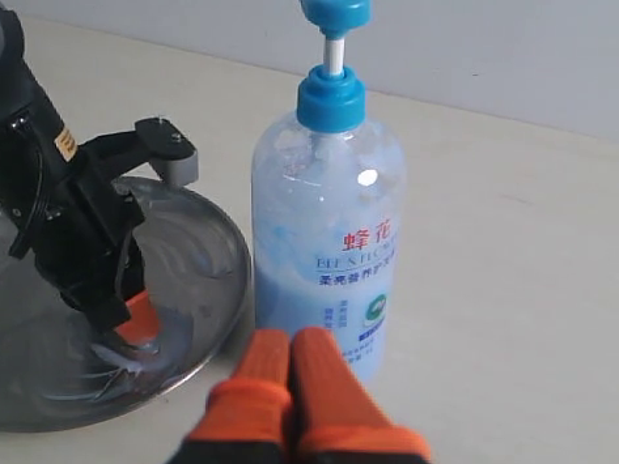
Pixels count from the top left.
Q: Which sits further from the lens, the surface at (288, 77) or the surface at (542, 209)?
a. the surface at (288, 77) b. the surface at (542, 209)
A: a
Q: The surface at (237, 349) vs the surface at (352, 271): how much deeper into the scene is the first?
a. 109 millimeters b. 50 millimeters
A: a
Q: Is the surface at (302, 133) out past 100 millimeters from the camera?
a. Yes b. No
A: a
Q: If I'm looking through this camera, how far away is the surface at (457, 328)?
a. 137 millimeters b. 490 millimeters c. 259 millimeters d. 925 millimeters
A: b
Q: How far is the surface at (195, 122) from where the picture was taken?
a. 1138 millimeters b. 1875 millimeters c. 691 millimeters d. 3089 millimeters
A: c
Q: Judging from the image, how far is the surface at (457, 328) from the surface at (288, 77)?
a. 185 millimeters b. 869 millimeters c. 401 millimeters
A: c
